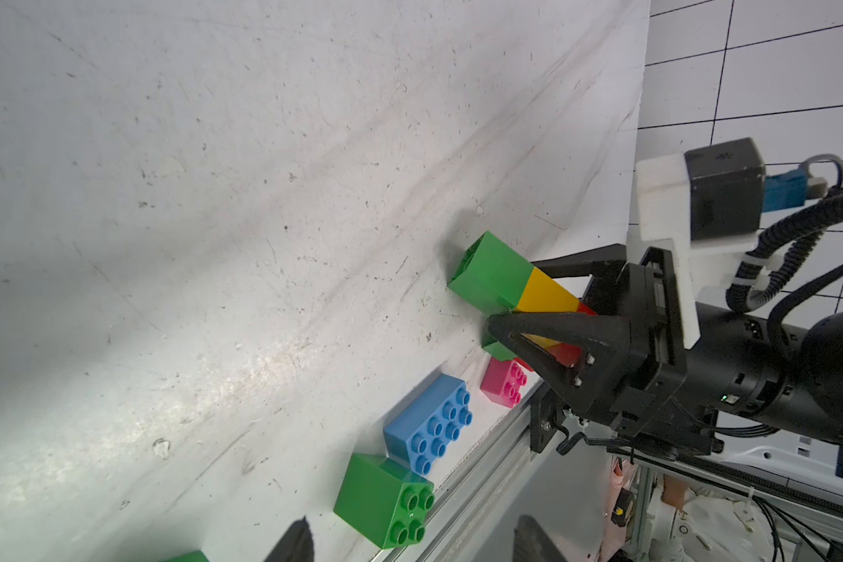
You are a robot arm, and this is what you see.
How far forward until the jaws are level with the blue brick at (431, 423)?
(1) 1.7 centimetres
(2) 6.5 centimetres
(3) 12.8 centimetres
(4) 3.3 centimetres
(3) 12.8 centimetres
You're trying to reach the blue brick at (431, 423). Move left or right?
(1) right
(2) left
(1) right
